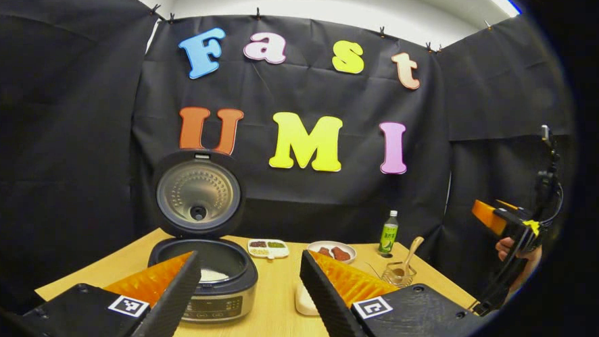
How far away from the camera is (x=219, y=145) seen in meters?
0.96

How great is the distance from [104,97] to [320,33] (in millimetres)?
1217

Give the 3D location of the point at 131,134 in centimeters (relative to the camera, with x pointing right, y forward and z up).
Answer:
(-84.9, 84.4, 19.4)

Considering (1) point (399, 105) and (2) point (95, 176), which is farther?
(1) point (399, 105)

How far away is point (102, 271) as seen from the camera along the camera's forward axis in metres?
0.33

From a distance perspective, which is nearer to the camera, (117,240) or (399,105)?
(117,240)

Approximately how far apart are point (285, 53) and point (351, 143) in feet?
2.10

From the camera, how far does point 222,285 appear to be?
1.041 feet

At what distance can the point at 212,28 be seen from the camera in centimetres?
92.1

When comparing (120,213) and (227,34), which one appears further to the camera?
(227,34)

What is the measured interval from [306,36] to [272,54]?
253 millimetres

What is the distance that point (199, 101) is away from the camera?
0.94 m

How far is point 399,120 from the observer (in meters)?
1.07

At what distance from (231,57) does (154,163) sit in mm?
750

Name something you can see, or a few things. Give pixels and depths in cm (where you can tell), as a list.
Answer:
- green bottle (388, 232): 78.9 cm
- wooden spoon (412, 250): 55.2 cm
- white bowl (303, 302): 41.5 cm
- wooden table (268, 335)
- small white dish (268, 247): 79.2 cm
- rice cooker (207, 287): 30.0 cm

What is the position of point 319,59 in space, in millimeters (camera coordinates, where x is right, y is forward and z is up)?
(133, 1034, 663)

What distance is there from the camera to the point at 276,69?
998 mm

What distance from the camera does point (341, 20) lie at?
3.479 ft
